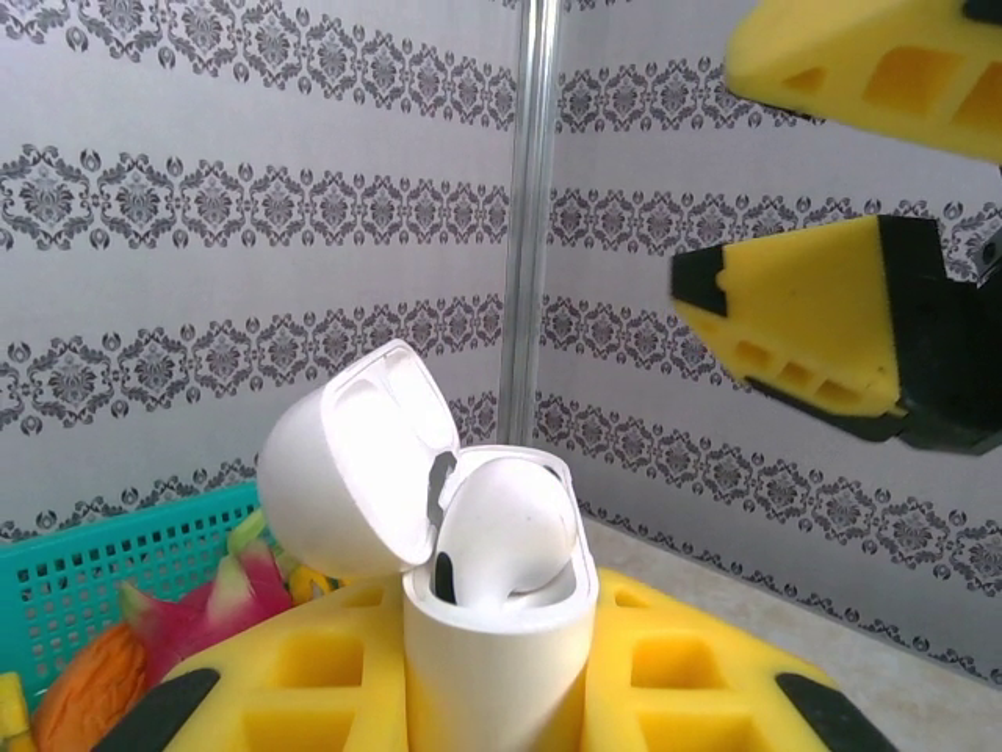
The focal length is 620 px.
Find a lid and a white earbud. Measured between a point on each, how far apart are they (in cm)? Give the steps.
Lid: pixel (349, 455), depth ≈ 6.2 cm
White earbud: pixel (509, 531), depth ≈ 6.5 cm
Difference across the image ≈ 1.8 cm
Depth difference = 6.5 - 6.2 = 0.3 cm
Straight-line distance = √(difference across the image² + depth difference²) = √(1.8² + 0.3²) = 1.8 cm
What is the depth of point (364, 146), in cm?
61.4
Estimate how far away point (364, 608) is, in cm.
7.5
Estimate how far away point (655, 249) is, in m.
0.700
